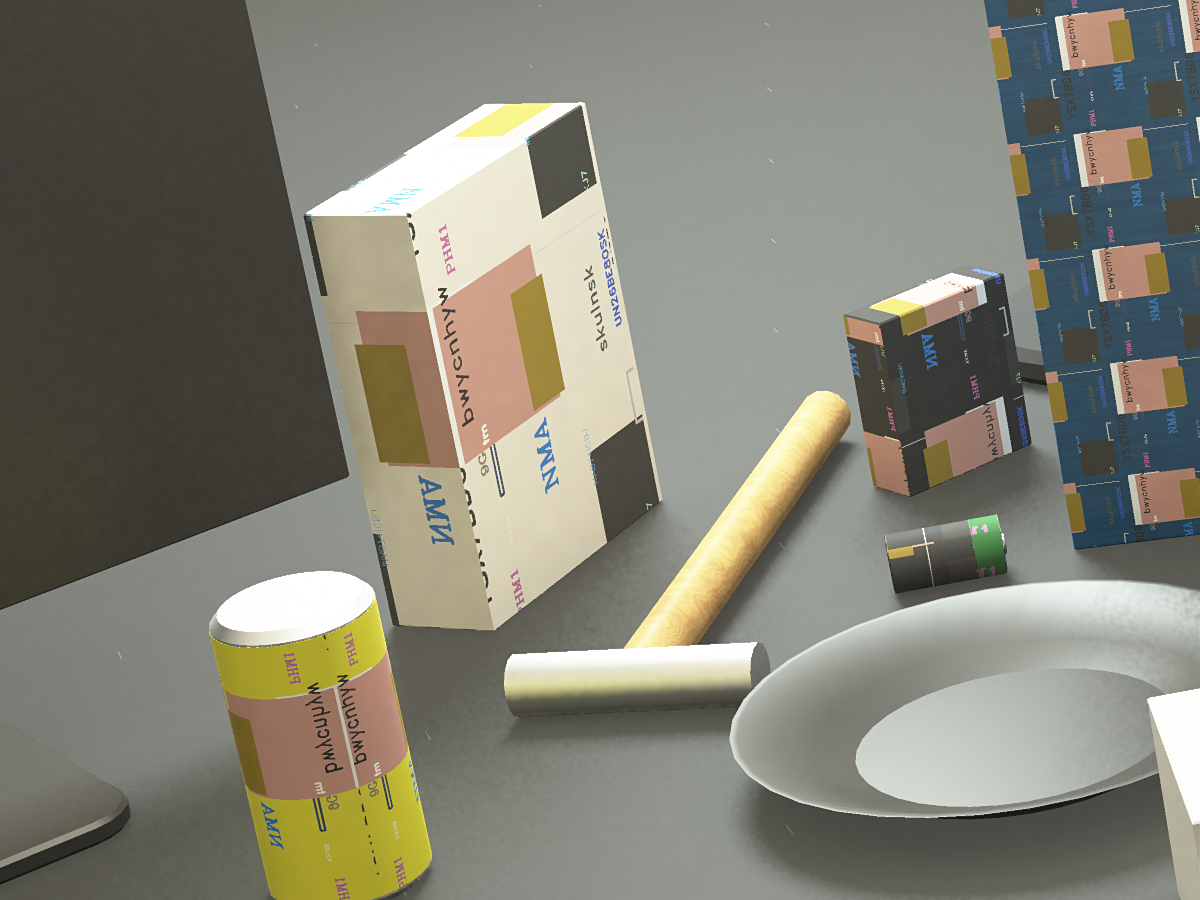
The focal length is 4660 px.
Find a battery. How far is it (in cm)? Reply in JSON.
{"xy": [946, 554], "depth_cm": 201.7}
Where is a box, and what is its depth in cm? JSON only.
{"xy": [485, 363], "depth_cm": 206.8}
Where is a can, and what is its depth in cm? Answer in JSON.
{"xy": [321, 738], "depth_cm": 179.9}
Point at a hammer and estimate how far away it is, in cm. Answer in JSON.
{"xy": [690, 601], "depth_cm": 200.7}
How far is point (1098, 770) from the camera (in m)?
1.811
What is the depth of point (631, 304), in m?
2.488
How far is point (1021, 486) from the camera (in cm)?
212.6
